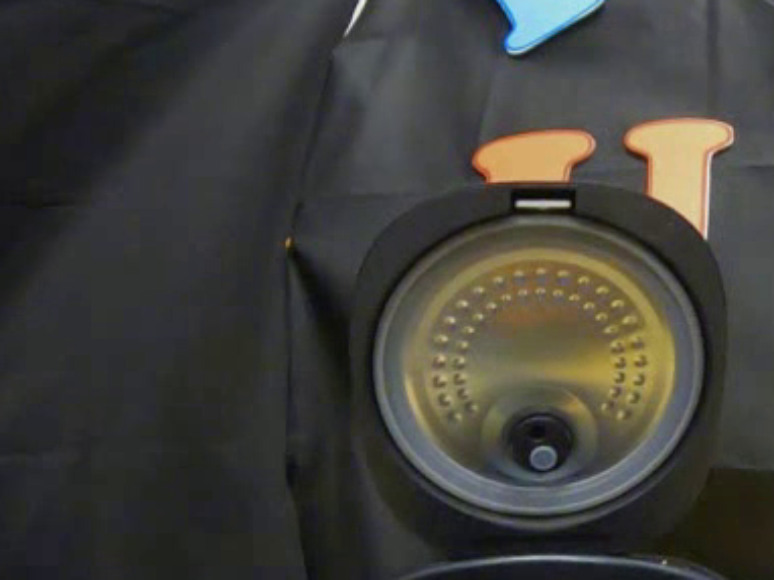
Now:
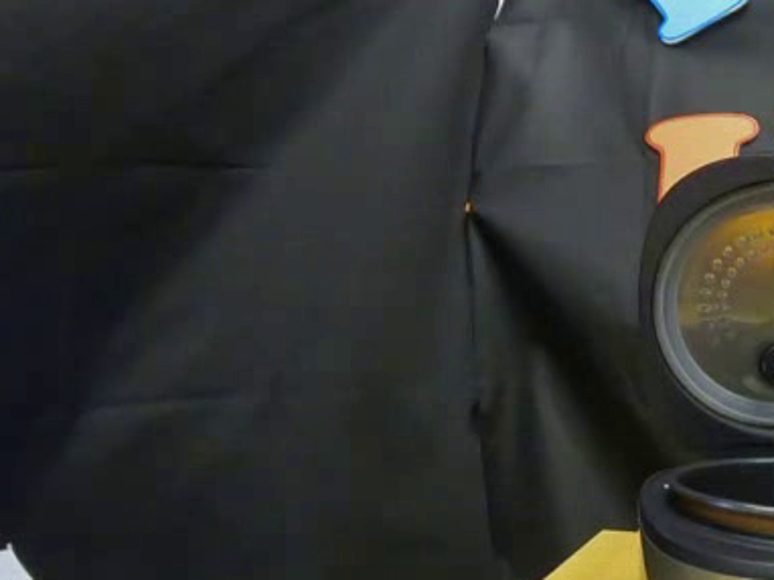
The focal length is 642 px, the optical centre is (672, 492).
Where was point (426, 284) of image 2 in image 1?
[242, 327]
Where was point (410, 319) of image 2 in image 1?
[223, 365]
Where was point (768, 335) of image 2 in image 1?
[520, 407]
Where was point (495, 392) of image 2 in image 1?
[311, 443]
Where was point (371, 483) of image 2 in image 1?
[186, 542]
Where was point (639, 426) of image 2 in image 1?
hidden
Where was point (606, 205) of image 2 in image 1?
hidden
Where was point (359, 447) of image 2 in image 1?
[172, 504]
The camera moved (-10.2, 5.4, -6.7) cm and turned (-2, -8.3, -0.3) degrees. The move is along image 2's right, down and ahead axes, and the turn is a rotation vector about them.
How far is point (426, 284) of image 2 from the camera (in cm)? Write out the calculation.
In image 1: (242, 327)
Lens distortion: too large to triangulate
Estimated depth ≈ 74.3 cm
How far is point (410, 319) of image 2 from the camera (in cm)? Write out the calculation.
In image 1: (223, 365)
Lens distortion: too large to triangulate
Estimated depth ≈ 73.4 cm
